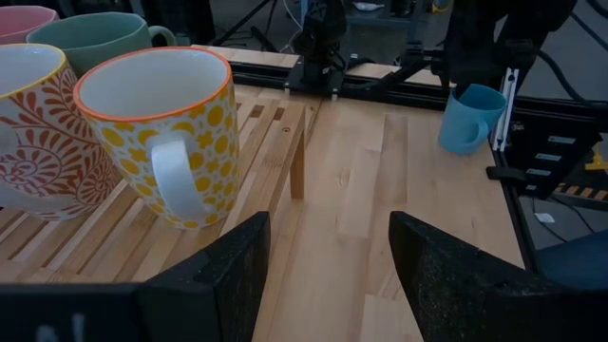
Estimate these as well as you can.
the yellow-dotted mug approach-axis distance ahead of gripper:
5.6 centimeters.
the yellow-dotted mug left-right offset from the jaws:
Left by 8.3 centimeters.
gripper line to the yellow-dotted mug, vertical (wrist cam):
Up by 2.1 centimeters.
